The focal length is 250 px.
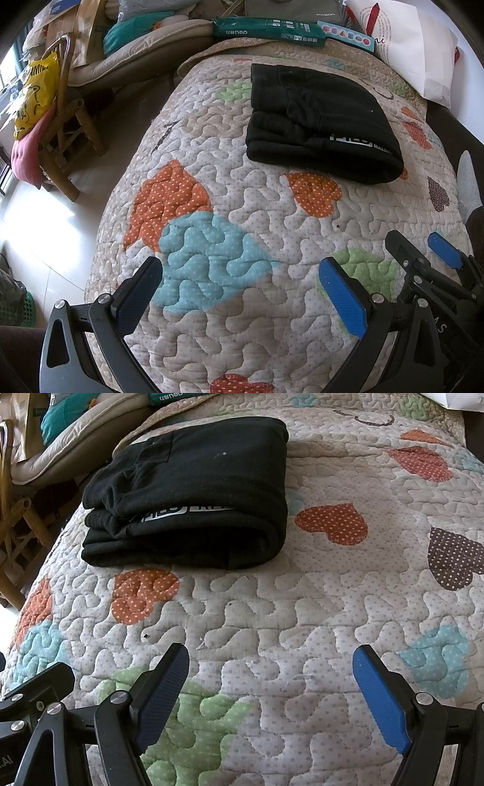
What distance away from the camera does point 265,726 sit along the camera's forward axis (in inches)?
4.62

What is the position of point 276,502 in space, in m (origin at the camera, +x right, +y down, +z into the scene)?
(0.021, -0.056, 0.151)

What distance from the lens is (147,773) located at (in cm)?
10.6

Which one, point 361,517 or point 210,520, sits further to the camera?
point 361,517

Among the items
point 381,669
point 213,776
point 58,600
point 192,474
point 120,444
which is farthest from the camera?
point 120,444

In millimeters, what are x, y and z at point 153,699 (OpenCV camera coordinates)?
(-31, 38, 77)

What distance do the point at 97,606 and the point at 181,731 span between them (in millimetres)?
122

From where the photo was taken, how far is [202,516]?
0.15 meters

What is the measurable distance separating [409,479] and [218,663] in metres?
0.28

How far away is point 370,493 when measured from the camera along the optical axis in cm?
21.7

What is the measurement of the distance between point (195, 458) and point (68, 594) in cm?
16.7

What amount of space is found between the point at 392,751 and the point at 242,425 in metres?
0.28

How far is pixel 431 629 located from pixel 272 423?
0.23 m

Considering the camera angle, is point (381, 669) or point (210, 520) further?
point (210, 520)

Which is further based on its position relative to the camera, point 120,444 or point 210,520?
point 120,444

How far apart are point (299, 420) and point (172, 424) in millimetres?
278

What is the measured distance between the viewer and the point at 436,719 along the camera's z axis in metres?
0.05

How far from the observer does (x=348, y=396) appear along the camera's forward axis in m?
0.38

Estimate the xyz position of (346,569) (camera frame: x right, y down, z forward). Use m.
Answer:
(0.077, -0.015, 0.172)

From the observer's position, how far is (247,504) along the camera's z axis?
14.3 cm

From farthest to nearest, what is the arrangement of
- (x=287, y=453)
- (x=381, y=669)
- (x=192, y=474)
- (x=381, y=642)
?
(x=287, y=453), (x=192, y=474), (x=381, y=642), (x=381, y=669)

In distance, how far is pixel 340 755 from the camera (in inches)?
3.94

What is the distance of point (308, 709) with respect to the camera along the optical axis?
0.12 m
